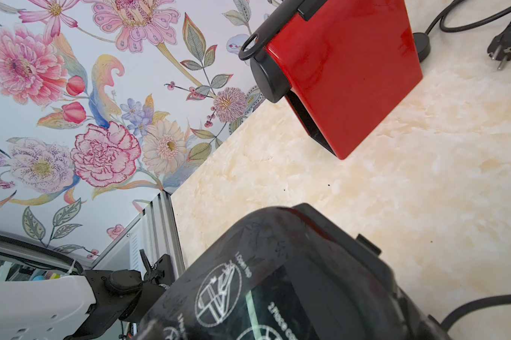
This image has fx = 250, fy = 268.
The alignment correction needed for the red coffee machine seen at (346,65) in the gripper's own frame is 0.074 m to the right and 0.083 m up.
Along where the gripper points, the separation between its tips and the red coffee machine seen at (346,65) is 0.309 m.
